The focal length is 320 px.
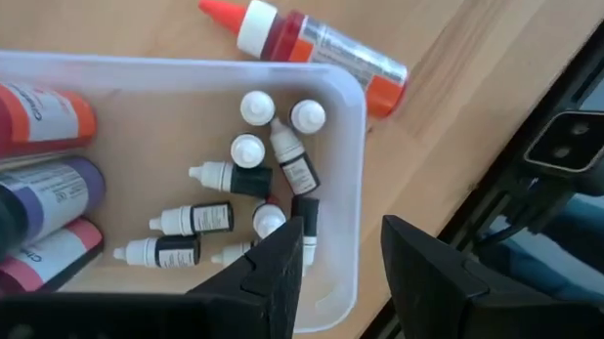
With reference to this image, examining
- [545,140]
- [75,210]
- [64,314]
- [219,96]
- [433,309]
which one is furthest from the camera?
[545,140]

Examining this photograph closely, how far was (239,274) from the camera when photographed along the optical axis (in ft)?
0.213

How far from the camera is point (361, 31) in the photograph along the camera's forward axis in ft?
0.665

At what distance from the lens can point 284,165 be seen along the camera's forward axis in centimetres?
18.8

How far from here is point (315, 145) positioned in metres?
0.208

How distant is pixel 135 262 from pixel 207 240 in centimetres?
4.3

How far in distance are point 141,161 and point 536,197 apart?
9.99 inches

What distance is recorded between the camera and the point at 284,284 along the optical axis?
0.072 metres

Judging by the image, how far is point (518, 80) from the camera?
22.9 centimetres

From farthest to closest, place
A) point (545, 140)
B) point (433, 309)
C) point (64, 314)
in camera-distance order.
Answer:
point (545, 140) > point (433, 309) > point (64, 314)

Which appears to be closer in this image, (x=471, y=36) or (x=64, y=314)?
(x=64, y=314)

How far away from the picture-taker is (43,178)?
0.465ft

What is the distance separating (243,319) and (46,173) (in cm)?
15.1

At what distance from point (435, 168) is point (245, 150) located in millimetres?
141

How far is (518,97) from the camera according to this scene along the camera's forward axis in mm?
231

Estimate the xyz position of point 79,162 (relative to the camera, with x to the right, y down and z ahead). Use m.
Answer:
(-0.124, -0.004, 0.175)

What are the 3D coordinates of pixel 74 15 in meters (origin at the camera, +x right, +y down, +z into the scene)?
(-0.125, -0.085, 0.174)

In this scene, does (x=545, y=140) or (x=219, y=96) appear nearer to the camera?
(x=219, y=96)

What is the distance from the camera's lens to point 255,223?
181mm

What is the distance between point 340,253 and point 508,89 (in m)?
0.177

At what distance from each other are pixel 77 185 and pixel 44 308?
0.152 metres

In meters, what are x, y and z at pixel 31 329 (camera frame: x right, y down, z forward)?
(-0.032, 0.019, 0.037)

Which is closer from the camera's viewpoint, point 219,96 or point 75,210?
point 75,210
